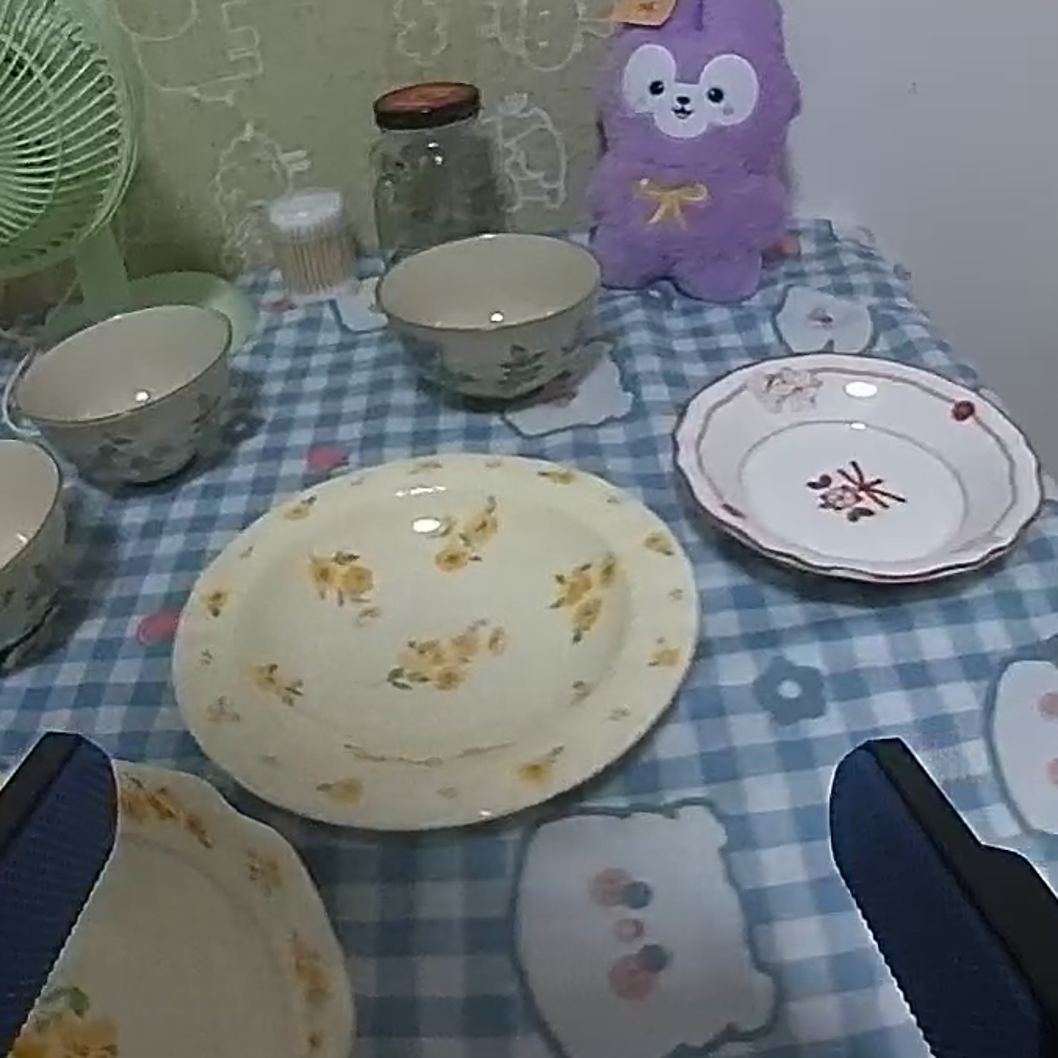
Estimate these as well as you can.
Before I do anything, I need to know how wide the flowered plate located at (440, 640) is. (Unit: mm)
201 millimetres

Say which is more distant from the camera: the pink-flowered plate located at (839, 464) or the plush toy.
The plush toy

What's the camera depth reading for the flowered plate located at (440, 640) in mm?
397 millimetres

